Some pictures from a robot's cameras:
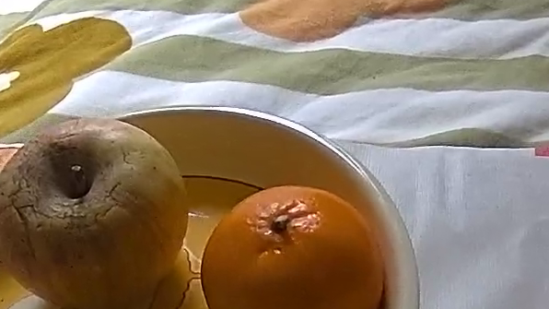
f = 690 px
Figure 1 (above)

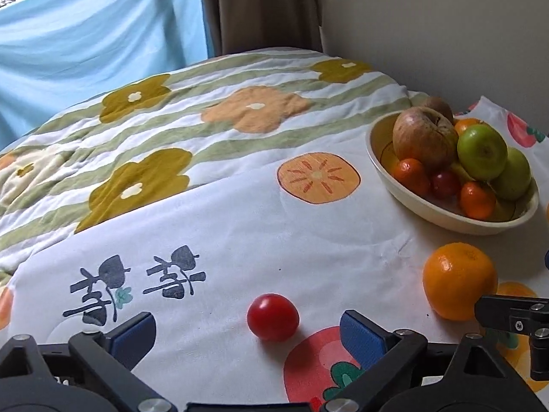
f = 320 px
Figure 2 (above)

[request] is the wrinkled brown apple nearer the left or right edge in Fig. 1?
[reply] left
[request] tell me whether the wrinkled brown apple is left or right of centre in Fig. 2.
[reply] right
